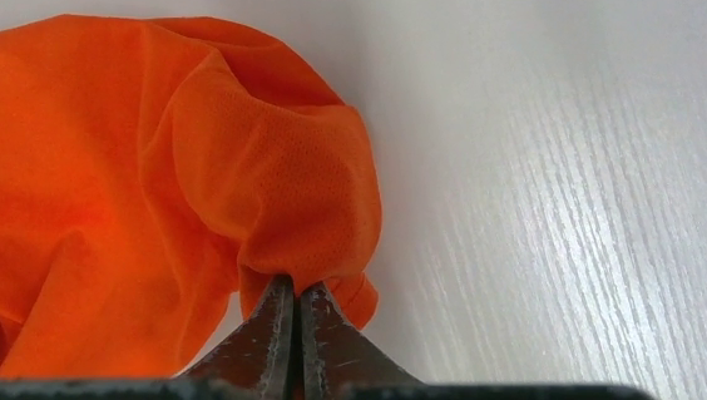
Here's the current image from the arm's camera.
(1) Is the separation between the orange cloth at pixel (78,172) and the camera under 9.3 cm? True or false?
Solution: false
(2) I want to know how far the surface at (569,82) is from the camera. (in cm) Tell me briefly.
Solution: The surface at (569,82) appears at a camera distance of 20.7 cm.
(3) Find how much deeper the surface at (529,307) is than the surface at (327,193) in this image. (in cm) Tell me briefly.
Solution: The depth of the surface at (529,307) exceeds that of the surface at (327,193) by 6.3 cm.
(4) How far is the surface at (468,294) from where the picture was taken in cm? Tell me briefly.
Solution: The estimated depth of the surface at (468,294) from the camera is 21.9 cm.
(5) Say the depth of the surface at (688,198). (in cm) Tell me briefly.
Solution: The estimated depth of the surface at (688,198) from the camera is 20.2 cm.
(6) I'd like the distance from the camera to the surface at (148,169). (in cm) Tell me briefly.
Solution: In this image, the depth of the surface at (148,169) is roughly 20.7 cm.
